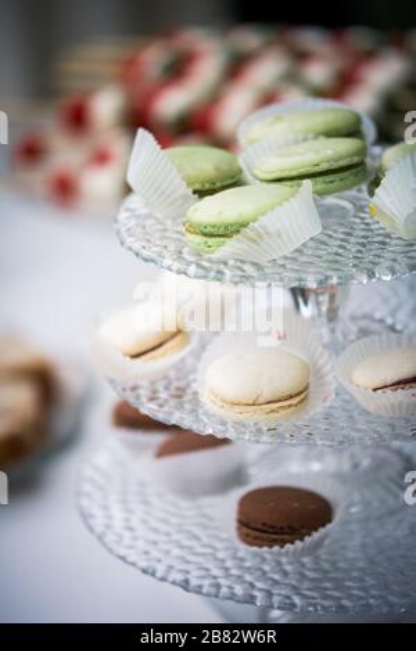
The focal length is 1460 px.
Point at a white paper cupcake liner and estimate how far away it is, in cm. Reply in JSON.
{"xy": [307, 107], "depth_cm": 66.0}
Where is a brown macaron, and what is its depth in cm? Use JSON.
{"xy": [280, 515], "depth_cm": 61.7}
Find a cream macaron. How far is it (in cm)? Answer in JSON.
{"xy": [257, 384], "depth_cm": 58.9}
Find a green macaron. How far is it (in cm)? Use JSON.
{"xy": [307, 123], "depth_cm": 61.9}
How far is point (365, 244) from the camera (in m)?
0.565
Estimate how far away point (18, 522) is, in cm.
69.2
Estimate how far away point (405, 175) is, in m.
0.568
